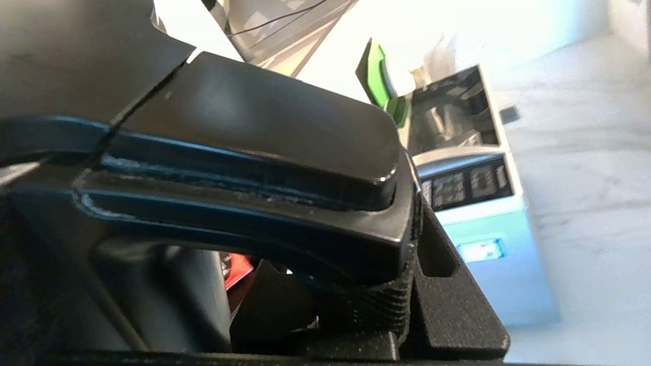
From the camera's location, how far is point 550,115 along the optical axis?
3.362 ft

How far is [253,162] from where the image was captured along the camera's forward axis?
5.3 centimetres

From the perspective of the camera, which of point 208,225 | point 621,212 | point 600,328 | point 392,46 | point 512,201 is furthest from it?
point 392,46

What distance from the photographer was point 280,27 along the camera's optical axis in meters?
1.33

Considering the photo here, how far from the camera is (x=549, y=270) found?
687 mm

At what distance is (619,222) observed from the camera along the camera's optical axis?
0.68m

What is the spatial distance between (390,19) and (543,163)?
0.79 metres

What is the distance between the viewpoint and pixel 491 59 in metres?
1.34

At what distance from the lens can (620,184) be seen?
0.73 m

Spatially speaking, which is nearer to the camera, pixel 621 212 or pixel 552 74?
pixel 621 212

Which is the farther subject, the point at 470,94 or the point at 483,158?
the point at 470,94

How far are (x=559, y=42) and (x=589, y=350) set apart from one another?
1.15 m

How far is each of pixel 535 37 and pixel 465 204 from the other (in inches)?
44.27

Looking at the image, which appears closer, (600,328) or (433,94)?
(600,328)

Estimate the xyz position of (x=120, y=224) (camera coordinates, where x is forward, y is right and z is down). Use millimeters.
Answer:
(53, -34, 7)

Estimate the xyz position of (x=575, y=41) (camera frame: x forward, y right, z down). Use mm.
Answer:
(1211, 925, -533)

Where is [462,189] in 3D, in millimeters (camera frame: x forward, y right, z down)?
(518, 213, 8)

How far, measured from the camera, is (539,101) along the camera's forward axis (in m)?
1.10

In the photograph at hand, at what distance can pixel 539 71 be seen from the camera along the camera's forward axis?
1.22 meters

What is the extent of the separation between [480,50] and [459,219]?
1.11 meters

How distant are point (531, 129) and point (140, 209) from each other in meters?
1.20

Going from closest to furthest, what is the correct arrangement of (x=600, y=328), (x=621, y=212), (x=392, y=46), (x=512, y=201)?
(x=512, y=201)
(x=600, y=328)
(x=621, y=212)
(x=392, y=46)

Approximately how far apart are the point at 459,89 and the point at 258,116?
2.605 feet
